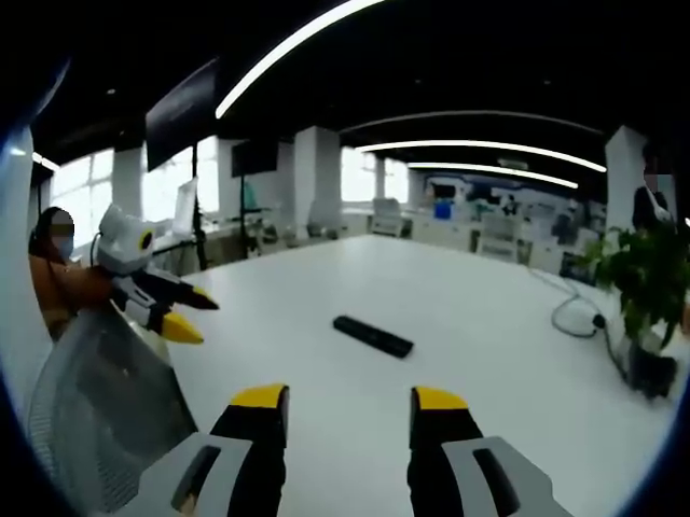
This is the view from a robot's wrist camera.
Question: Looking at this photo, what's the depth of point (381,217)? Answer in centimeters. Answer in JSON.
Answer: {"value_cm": 320}

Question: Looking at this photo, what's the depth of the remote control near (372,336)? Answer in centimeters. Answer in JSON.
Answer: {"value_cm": 36}

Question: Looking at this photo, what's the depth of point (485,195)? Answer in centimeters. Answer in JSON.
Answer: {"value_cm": 367}

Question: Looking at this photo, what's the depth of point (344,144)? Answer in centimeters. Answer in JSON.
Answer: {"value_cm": 434}

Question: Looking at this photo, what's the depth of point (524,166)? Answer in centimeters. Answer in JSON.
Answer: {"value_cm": 300}

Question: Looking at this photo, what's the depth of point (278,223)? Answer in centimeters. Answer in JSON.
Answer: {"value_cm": 251}

